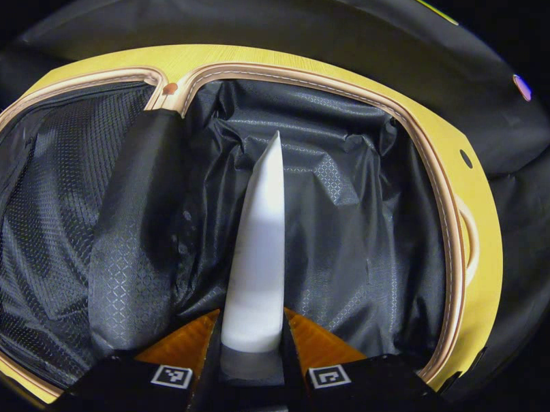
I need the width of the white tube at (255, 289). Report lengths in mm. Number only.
32
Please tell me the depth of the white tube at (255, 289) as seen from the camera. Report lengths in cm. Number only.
12.3
